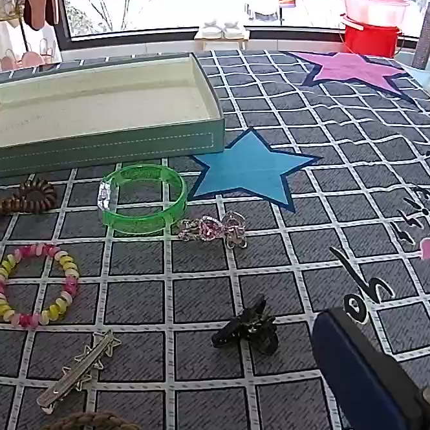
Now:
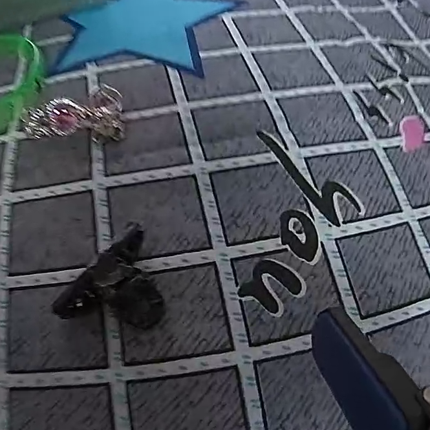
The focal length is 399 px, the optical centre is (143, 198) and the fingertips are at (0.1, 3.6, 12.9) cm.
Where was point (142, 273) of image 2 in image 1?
[270, 321]
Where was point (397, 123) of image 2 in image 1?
[418, 242]
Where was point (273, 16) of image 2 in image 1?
[339, 169]
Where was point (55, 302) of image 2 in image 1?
[213, 337]
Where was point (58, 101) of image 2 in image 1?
[204, 219]
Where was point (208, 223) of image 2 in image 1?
[301, 299]
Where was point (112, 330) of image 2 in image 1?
[246, 356]
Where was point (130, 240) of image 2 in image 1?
[260, 304]
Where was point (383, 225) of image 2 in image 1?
[406, 303]
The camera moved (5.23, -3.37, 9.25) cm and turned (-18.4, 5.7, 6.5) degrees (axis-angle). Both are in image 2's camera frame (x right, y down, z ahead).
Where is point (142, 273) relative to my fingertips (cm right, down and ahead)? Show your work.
Match in image 1: (270, 321)
Lens distortion: too large to triangulate
Estimated depth ~ 13.1 cm
Right of the camera = (x - centre x) * depth / focal length = (142 - 143) * 13.1 / 399 = 0.0 cm
Down from the camera = (y - centre y) * depth / focal length = (273 - 198) * 13.1 / 399 = 2.5 cm
From the fingertips = (right, down, depth) - fingertips = (0.0, 2.5, 13.1) - (0.1, 3.6, 12.9) = (-0.1, -1.1, 0.2) cm
Between the fingers? maybe
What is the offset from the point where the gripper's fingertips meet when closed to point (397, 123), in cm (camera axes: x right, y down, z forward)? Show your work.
Match in image 1: (418, 242)
Lens distortion: too large to triangulate
Estimated depth ~ 16.8 cm
Right of the camera ~ 12.8 cm
Down from the camera ~ -3.8 cm
From the fingertips = (right, down, depth) - fingertips = (12.8, -3.8, 16.8) - (0.1, 3.6, 12.9) = (12.7, -7.4, 3.9) cm
Between the fingers? no
